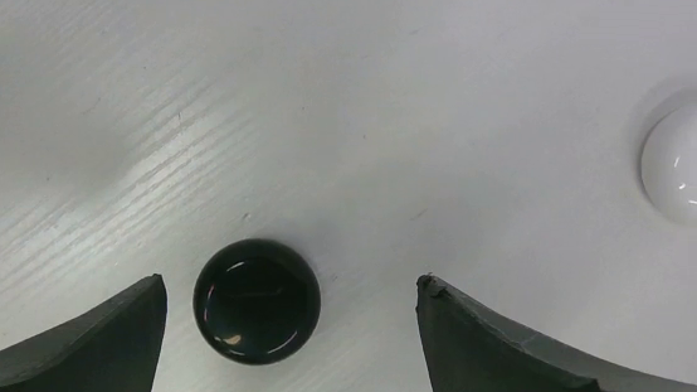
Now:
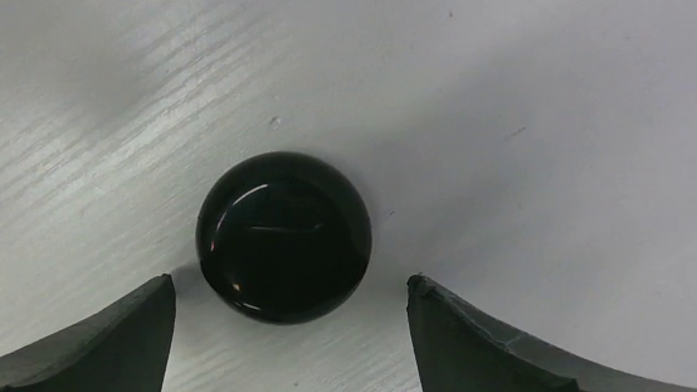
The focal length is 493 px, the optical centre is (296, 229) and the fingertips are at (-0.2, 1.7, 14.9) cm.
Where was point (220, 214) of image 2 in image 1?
[210, 286]
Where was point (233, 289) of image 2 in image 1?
[220, 342]
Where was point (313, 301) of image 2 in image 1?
[283, 344]
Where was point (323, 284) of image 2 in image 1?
[287, 332]
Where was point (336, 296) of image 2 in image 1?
[298, 341]
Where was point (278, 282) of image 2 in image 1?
[254, 333]
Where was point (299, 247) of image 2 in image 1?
[267, 306]
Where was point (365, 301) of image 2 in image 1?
[322, 345]
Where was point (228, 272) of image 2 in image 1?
[217, 329]
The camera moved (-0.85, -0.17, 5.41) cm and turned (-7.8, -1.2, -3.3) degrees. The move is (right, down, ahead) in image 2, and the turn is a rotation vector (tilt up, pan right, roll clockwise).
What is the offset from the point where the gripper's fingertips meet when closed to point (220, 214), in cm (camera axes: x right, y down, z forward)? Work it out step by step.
Match in image 1: (210, 286)
Lens distortion: small
Without the rotation = (210, 286) rotated by (7.8, 1.2, 3.3) degrees = (220, 214)
Parallax in x = 220 - 220 = 0 px, too small to triangulate
Depth by eye ≈ 13.3 cm
Right of the camera = (x - centre x) × depth / focal length = (220 - 296) × 13.3 / 493 = -2.1 cm
Down from the camera = (y - centre y) × depth / focal length = (214 - 229) × 13.3 / 493 = -0.4 cm
From the fingertips = (right, down, depth) - fingertips = (-2.1, -0.4, 13.3) - (-0.2, 1.7, 14.9) = (-1.9, -2.1, -1.6) cm
Between the fingers? no
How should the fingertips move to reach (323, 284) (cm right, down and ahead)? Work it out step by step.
Match in image 1: (287, 332)
Lens distortion: small
Without the rotation = (287, 332) rotated by (7.8, 1.2, 3.3) degrees = (294, 263)
Parallax in x = 294 - 323 = -29 px
Pixels from centre = 294 - 296 = -2 px
Depth = (focal length × move right - pixels from centre × move ahead) / parallax = (493 × (-0.85) - (-2) × 5.41) / (-29) = (-419.05 - (-10.82)) / (-29) = -408.23 / (-29) = 14.1 cm
Right of the camera = (x - centre x) × depth / focal length = (323 - 296) × 14.1 / 493 = 0.8 cm
Down from the camera = (y - centre y) × depth / focal length = (284 - 229) × 14.1 / 493 = 1.6 cm
From the fingertips = (right, down, depth) - fingertips = (0.8, 1.6, 14.1) - (-0.2, 1.7, 14.9) = (1.0, -0.1, -0.8) cm
Between the fingers? yes
